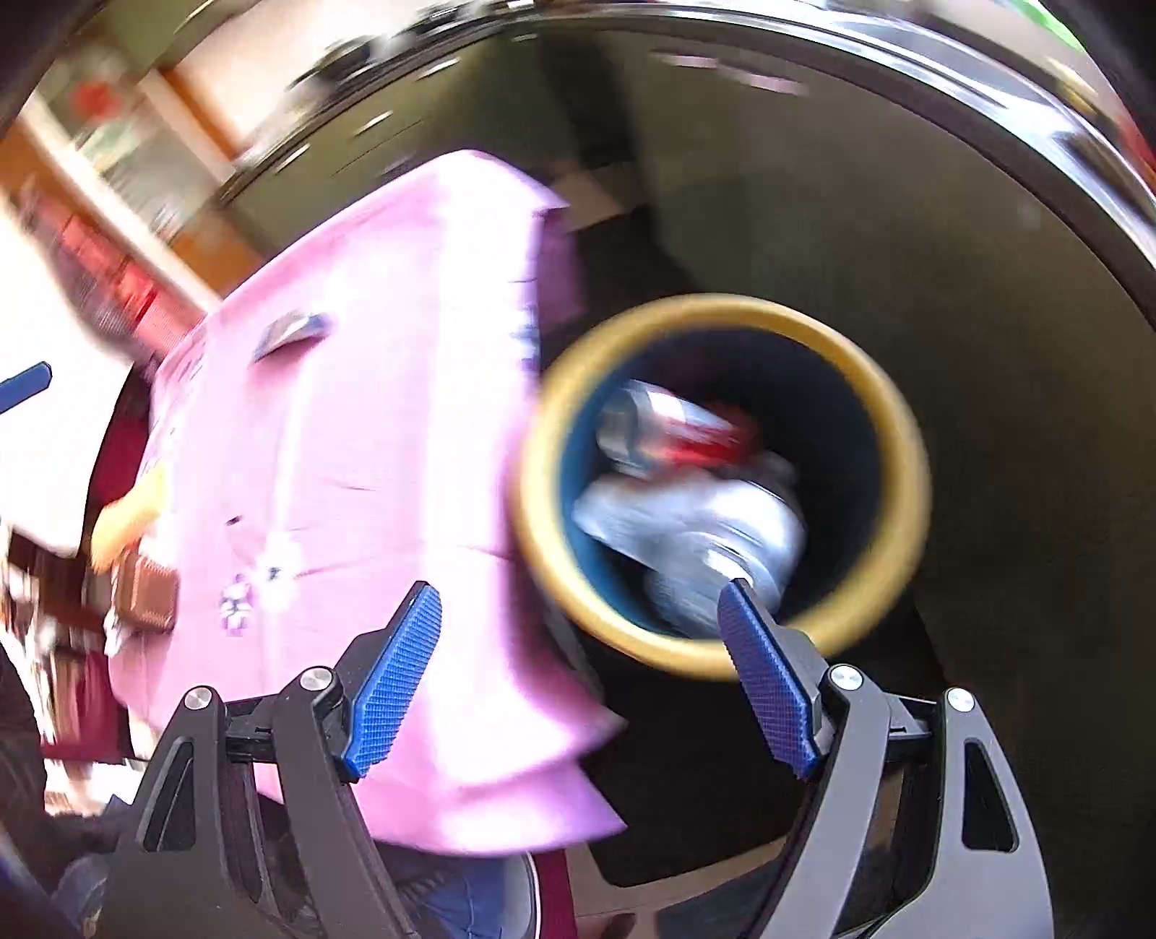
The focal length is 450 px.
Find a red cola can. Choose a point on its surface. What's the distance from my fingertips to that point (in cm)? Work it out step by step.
Where the fingertips would meet: pixel (577, 598), depth ≈ 12.9 cm
Red cola can: pixel (679, 433), depth ≈ 27.7 cm
Forward = object depth - fingertip depth = 27.7 - 12.9 = 14.8 cm
Right of the fingertips ≈ 6.6 cm
Down from the fingertips ≈ -6.3 cm
Straight-line distance = √(forward² + right² + down²) = √(14.8² + 6.6² + (-6.3)²) = 17.4 cm
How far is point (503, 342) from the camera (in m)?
0.330
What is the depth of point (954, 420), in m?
0.363
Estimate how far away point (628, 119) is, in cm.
77.4
